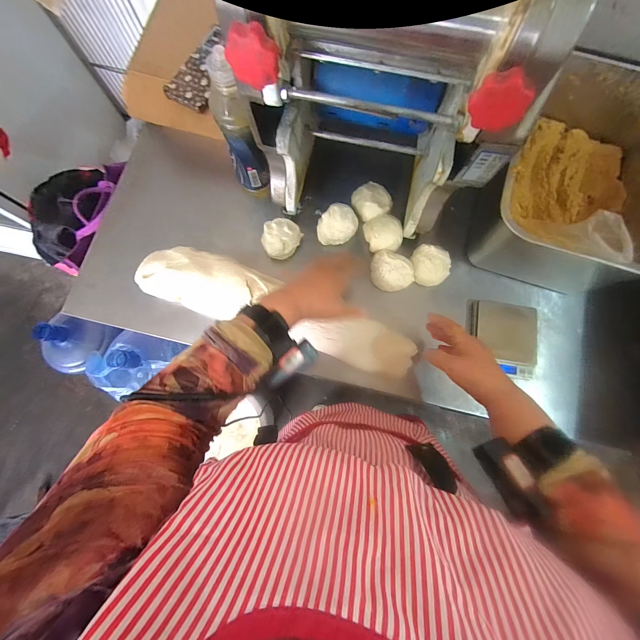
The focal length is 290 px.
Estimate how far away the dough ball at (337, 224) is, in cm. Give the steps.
Edge pixels: (337, 202), (337, 245)
True span ~ 7.8 cm
Span in the image = 245 - 202 = 43 px
Distance from the camera = focal length * true span / span in the image = 290 * 7.8 / 43 = 52.6 cm
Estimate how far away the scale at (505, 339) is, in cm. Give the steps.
Edge pixels: (509, 304), (509, 376)
True span ~ 12.5 cm
Span in the image = 376 - 304 = 72 px
Distance from the camera = focal length * true span / span in the image = 290 * 12.5 / 72 = 50.3 cm
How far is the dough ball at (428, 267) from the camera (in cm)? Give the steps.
Edge pixels: (430, 244), (430, 287)
True span ~ 7.7 cm
Span in the image = 287 - 244 = 43 px
Distance from the camera = focal length * true span / span in the image = 290 * 7.7 / 43 = 51.9 cm
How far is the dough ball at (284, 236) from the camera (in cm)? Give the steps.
Edge pixels: (281, 217), (281, 260)
True span ~ 7.8 cm
Span in the image = 260 - 217 = 43 px
Distance from the camera = focal length * true span / span in the image = 290 * 7.8 / 43 = 52.6 cm
